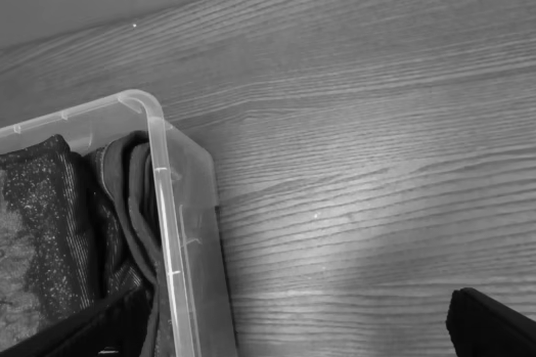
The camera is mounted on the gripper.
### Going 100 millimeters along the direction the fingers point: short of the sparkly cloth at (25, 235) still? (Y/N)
Y.

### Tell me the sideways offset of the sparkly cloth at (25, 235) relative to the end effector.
Left by 226 millimeters.

